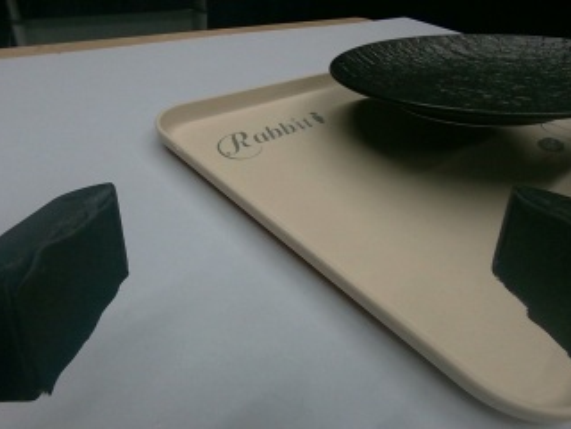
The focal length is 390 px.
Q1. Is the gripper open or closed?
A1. The gripper is open, with its fingers wide apart.

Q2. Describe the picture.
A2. A dark textured plate sits over a beige tray with lettering on it, on a white surface, with two dark gripper fingers at the sides.

Q3. Is the point at [63, 329] more than 10 cm from where the picture was taken?
A3. no

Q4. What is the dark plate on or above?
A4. A beige tray

Q5. Is the plate at [484, 75] set back farther from the camera than the tray at [368, 233]?
A5. yes

